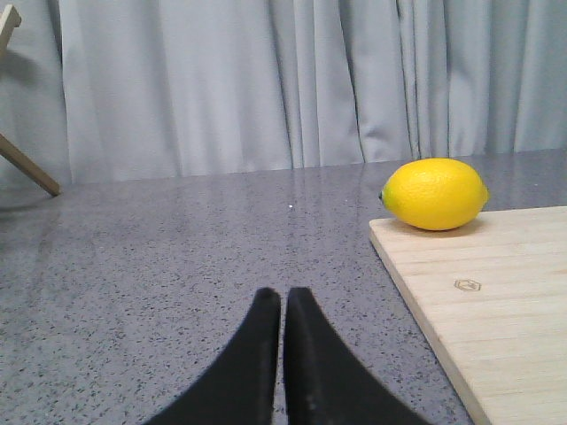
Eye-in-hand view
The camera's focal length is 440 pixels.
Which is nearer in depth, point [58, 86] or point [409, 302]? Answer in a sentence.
Point [409, 302] is closest.

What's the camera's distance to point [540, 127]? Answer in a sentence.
I'd estimate 73.4 centimeters.

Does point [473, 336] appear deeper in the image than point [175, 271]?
no

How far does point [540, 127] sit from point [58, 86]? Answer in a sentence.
The distance is about 77.8 centimeters.

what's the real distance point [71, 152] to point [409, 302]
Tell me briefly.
About 60.2 centimeters.

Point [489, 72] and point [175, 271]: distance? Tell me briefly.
Around 58.5 centimeters.

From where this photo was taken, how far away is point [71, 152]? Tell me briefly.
About 70.4 centimeters.

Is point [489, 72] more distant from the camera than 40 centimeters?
yes

